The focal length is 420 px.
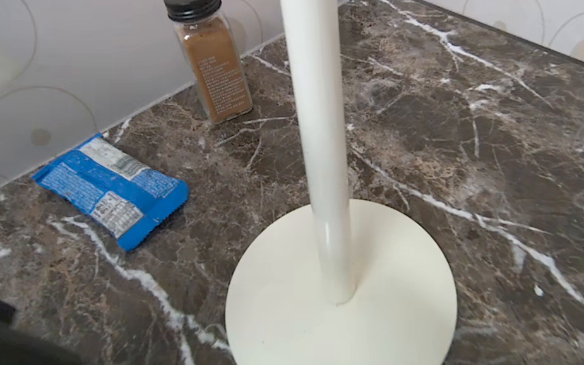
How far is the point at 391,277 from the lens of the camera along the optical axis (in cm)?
26.0

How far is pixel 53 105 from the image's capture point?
45.7cm

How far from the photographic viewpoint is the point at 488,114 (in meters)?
0.346

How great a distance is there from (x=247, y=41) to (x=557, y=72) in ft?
1.187

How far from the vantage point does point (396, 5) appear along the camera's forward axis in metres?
0.496

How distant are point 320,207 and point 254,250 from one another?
0.106m

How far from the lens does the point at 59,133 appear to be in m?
0.474

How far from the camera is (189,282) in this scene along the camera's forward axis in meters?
0.293

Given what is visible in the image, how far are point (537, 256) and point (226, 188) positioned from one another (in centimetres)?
22.8

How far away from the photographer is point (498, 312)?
0.238m

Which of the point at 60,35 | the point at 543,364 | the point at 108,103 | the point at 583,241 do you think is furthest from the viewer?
the point at 108,103

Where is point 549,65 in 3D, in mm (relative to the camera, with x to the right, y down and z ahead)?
(242, -102, 373)

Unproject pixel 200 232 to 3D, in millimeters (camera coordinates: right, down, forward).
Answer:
(-65, 34, 318)

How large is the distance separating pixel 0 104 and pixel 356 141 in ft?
1.117

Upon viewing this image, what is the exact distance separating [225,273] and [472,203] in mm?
177

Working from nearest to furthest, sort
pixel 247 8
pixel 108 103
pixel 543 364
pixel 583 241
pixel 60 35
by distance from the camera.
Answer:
pixel 543 364 → pixel 583 241 → pixel 60 35 → pixel 108 103 → pixel 247 8

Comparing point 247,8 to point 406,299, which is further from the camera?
point 247,8

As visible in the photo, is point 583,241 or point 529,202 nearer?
point 583,241

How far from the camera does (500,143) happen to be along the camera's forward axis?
1.061 feet

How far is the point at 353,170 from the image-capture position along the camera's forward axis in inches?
13.08

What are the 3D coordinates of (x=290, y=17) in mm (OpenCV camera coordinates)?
(0, -49, 134)

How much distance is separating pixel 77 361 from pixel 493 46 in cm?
41.8

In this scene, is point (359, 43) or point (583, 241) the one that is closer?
point (583, 241)
